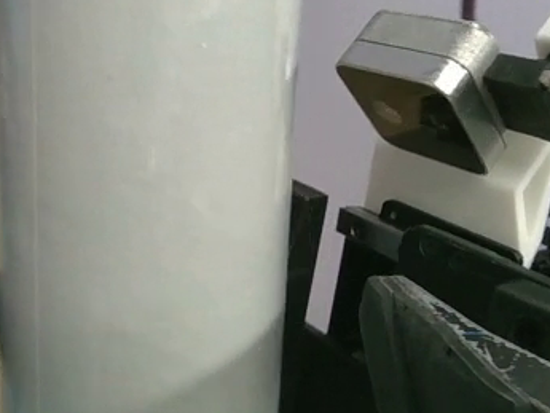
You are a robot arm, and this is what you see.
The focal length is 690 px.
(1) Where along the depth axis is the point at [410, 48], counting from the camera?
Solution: About 7.2 inches.
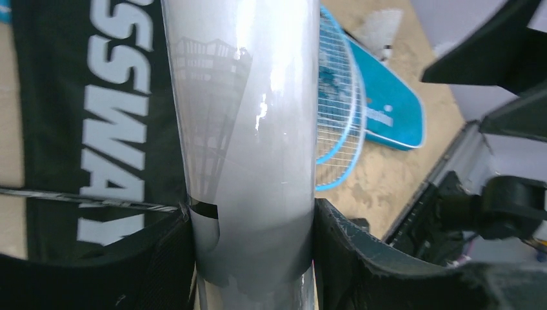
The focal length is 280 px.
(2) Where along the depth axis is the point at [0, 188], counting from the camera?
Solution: About 8.0 inches.
